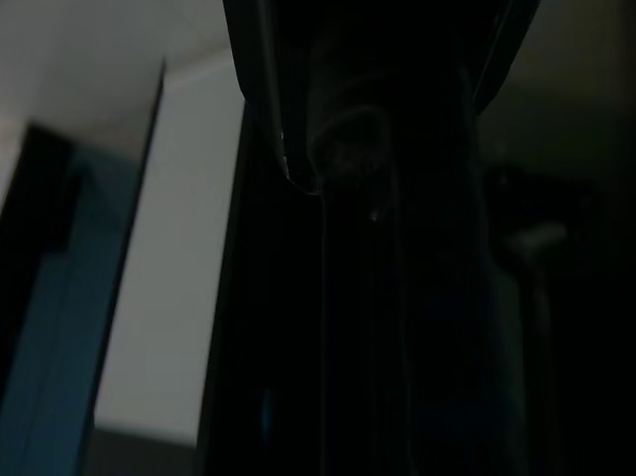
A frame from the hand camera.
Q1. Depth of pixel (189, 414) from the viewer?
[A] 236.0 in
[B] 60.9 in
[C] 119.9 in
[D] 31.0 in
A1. D

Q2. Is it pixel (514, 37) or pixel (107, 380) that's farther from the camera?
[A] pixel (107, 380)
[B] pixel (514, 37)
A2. A

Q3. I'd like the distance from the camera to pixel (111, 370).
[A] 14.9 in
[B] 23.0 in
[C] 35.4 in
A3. C

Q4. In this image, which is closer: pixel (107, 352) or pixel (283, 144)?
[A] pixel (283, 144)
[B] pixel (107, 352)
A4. A

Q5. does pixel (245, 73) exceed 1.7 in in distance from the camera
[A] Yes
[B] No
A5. A

